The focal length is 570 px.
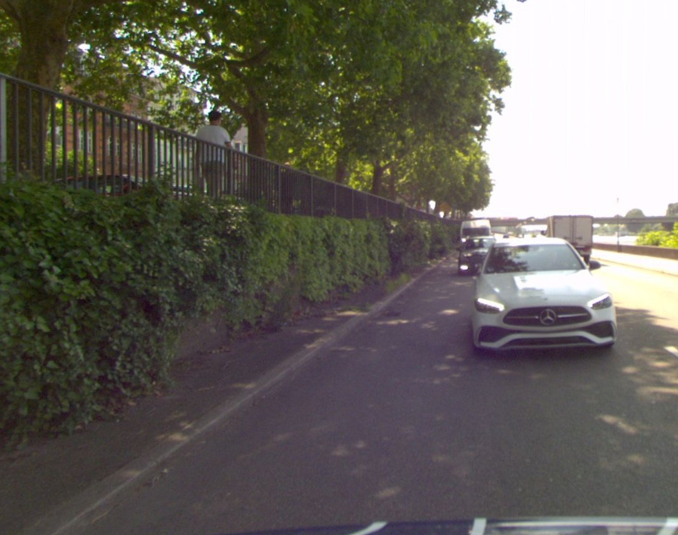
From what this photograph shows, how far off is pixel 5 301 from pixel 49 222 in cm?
78

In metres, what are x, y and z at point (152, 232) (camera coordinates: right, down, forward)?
(-1.64, -0.34, 5.98)

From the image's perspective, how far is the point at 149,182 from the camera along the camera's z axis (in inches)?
277

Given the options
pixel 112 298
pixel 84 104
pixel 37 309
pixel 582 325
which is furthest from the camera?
pixel 84 104

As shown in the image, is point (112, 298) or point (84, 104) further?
point (84, 104)

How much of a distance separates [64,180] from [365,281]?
37.8 feet

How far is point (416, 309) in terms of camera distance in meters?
13.1

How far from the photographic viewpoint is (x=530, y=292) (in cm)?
722

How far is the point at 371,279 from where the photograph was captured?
1729 centimetres

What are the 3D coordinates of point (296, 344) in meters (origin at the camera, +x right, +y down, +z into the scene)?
(-0.50, 1.10, 8.80)

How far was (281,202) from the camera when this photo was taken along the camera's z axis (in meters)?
11.0

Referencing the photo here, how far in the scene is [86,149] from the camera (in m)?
6.02

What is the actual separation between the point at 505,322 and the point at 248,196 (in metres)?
4.81

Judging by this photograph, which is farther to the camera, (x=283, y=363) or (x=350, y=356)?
(x=350, y=356)

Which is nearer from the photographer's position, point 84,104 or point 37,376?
point 37,376

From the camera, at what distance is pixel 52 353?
4.78 metres

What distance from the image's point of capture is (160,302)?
5.70 metres

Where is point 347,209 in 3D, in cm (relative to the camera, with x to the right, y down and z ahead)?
(39, -159, 1594)

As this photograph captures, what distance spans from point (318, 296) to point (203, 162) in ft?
15.6

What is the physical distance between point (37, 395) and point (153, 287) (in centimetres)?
121

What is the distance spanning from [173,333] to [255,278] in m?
2.43

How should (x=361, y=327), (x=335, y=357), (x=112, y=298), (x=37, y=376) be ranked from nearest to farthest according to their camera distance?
(x=37, y=376) → (x=112, y=298) → (x=335, y=357) → (x=361, y=327)

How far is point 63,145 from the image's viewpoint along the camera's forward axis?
5652 mm
